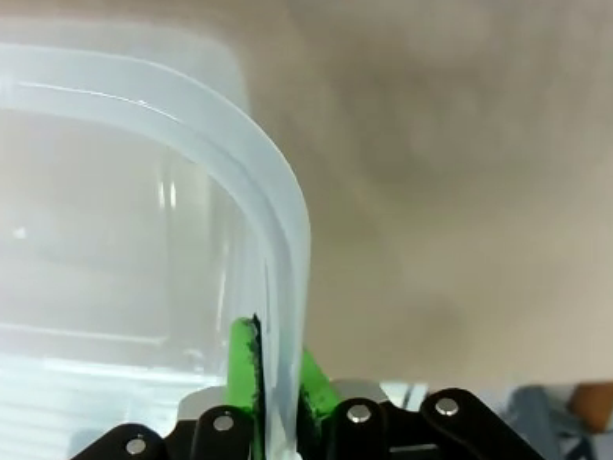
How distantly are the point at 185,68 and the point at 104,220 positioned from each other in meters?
0.063

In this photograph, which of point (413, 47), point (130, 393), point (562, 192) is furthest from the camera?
point (130, 393)

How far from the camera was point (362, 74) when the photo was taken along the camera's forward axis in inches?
7.26

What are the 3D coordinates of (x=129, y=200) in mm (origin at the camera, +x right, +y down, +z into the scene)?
(-62, -11, 193)

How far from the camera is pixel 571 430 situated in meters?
1.470

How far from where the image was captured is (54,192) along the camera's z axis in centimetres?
19.1

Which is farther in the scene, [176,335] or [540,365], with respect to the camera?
[540,365]

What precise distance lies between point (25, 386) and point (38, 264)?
0.076 meters

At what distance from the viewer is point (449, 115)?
0.193 meters

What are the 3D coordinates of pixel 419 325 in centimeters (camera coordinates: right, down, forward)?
(4.9, 4.1, 24.3)

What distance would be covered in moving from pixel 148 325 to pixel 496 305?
0.148 m

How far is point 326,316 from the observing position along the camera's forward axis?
0.239m

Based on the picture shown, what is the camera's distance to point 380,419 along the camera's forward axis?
0.106 metres

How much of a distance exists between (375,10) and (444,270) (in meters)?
0.107

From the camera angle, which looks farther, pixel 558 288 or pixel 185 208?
pixel 558 288

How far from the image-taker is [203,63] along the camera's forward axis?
18.1 centimetres

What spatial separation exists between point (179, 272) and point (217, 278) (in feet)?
0.047

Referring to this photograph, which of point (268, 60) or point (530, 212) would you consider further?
point (530, 212)

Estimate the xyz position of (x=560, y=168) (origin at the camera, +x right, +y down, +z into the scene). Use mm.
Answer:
(98, -23, 204)

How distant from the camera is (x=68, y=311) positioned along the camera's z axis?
22.0 cm

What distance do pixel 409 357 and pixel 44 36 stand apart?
20.1 cm

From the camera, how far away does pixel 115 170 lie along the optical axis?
188 mm

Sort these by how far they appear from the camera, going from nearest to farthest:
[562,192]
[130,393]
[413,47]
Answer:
[413,47]
[562,192]
[130,393]
